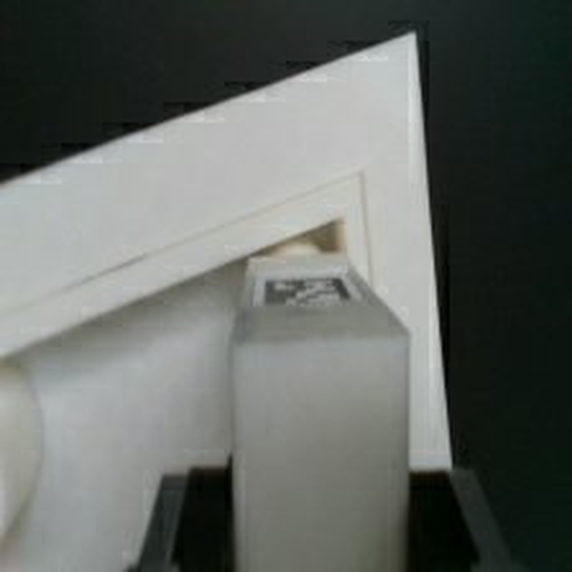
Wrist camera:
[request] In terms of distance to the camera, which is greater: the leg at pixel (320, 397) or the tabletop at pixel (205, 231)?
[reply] tabletop
